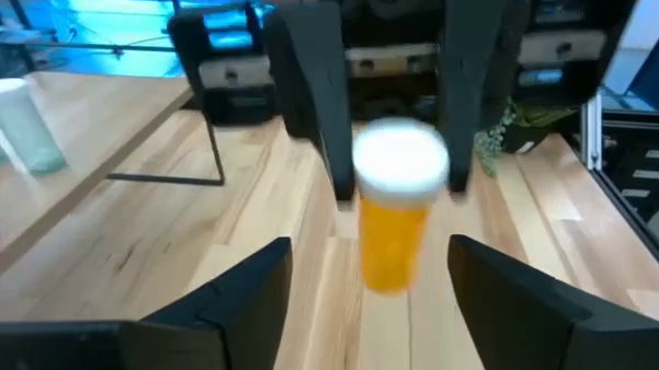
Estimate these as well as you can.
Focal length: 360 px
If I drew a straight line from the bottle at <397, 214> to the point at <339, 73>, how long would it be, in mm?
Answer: 52 millimeters.
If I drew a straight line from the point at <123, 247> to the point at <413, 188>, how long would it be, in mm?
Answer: 406 millimeters.
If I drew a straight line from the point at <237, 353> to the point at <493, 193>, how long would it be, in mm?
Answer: 481 millimeters.
